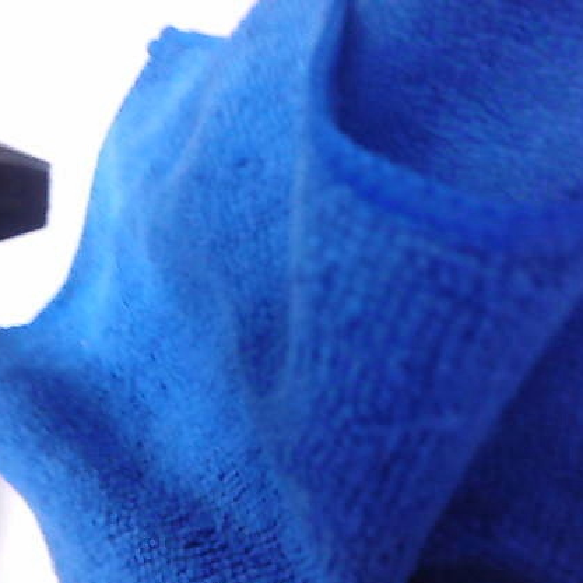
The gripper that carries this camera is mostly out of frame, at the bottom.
Question: In the wrist cam view, is the bright blue rag at x=365, y=278 up or down from where the gripper points, and by how much?
Answer: 3.8 cm up

Question: Give me the side offset to the bright blue rag at x=365, y=278, measured from the fingertips.
Answer: 3.1 cm right

Question: Advance the TCP 1.4 cm along its approach direction: would it remain short of the bright blue rag at x=365, y=278?
Answer: yep

